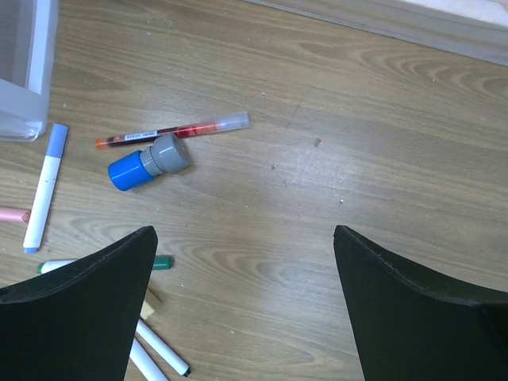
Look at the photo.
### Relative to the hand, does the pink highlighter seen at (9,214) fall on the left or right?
left

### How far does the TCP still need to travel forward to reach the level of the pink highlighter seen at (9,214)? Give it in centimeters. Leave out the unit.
8.8

